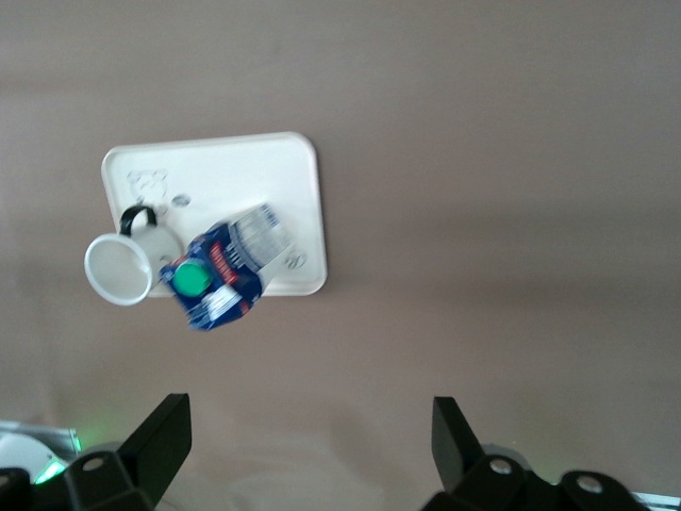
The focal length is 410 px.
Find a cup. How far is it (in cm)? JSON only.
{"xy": [123, 261], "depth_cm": 57.1}
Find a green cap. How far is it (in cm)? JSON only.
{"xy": [193, 279], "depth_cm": 40.0}
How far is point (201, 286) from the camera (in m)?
0.400
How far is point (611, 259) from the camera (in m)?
0.506
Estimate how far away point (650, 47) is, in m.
0.429
